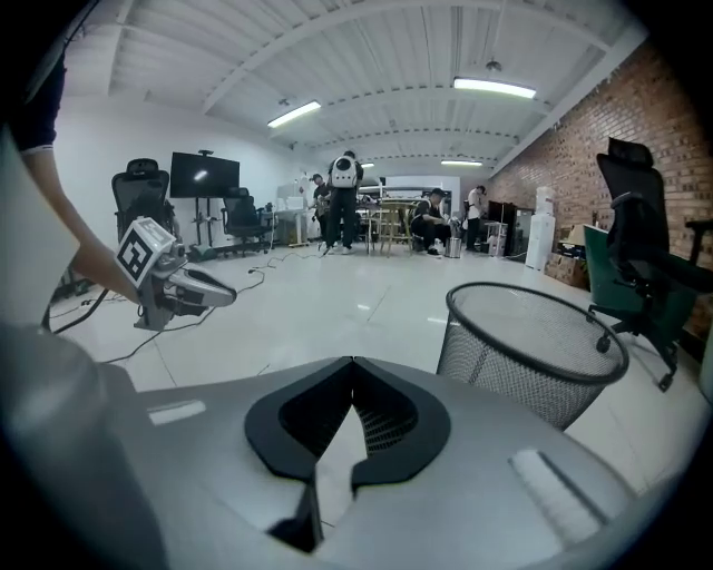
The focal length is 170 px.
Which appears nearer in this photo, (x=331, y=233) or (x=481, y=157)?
(x=331, y=233)

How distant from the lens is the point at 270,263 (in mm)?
1755

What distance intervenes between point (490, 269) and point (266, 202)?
14.654 feet

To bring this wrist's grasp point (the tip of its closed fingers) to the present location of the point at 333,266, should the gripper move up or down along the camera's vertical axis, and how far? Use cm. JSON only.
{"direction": "up", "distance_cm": 17.6}

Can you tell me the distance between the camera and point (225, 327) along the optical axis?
0.54m

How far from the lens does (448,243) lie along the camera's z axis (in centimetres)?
235.4

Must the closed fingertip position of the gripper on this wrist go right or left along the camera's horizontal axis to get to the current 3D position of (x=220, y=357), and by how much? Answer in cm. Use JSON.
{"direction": "left", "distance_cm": 39.6}

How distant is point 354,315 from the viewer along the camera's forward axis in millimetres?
679

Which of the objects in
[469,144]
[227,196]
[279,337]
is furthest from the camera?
[469,144]

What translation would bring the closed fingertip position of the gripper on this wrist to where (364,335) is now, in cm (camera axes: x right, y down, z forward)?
(3.9, 13.7, 44.5)

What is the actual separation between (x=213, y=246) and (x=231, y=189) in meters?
1.03

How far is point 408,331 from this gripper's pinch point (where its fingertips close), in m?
0.52

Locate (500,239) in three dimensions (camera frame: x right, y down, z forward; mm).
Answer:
(3183, -868, 2965)

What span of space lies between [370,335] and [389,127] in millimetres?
4607

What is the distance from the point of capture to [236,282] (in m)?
1.07

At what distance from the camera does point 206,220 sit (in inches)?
84.38

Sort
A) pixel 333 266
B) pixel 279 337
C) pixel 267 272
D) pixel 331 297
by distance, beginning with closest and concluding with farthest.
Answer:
1. pixel 279 337
2. pixel 331 297
3. pixel 267 272
4. pixel 333 266

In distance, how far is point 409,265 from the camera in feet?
5.58

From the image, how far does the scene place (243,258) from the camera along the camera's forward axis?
2.10 m

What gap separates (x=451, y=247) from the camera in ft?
7.59

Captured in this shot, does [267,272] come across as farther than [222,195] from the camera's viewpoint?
No

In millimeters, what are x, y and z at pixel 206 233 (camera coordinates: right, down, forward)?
(-2512, -784, 2254)

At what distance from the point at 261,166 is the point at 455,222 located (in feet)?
13.76

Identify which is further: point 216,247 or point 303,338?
point 216,247

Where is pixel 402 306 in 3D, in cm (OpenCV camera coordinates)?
(22.0, 12.6, 76.0)

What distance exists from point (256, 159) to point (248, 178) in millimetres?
521

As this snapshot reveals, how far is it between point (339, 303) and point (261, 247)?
3.15m
